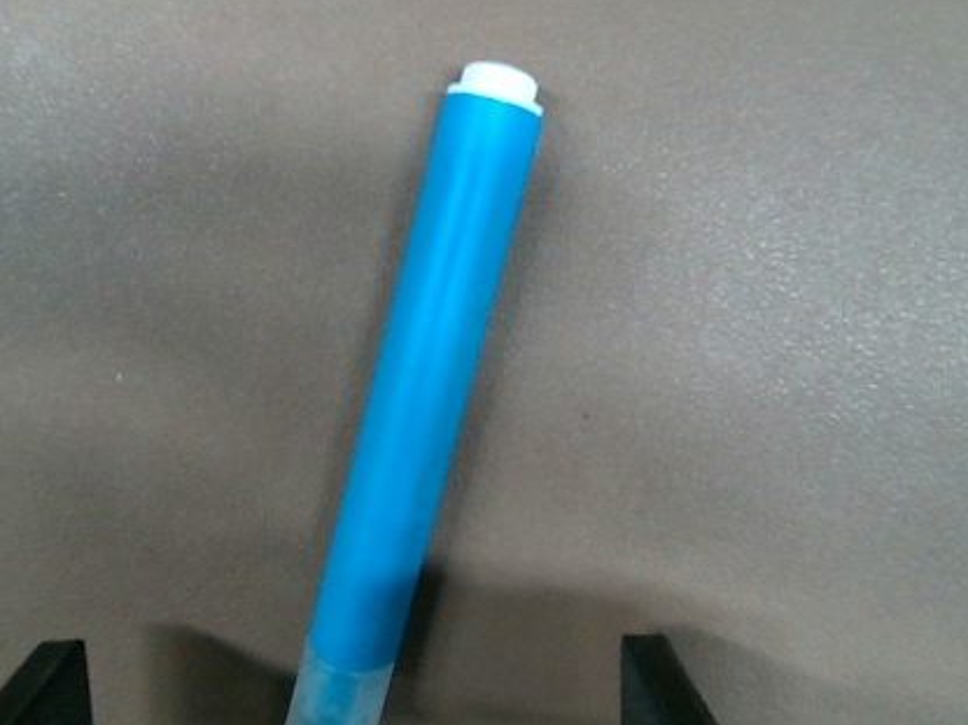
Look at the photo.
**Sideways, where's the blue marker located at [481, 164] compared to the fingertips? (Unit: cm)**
right: 2.0 centimetres

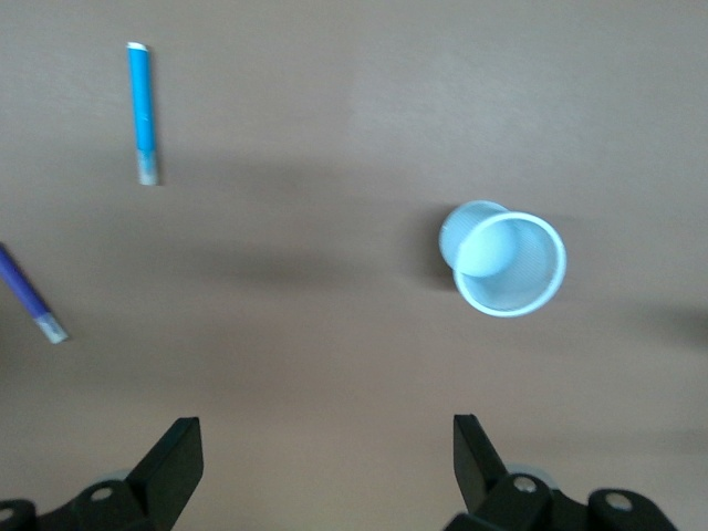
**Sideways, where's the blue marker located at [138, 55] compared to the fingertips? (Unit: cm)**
left: 19.2 centimetres

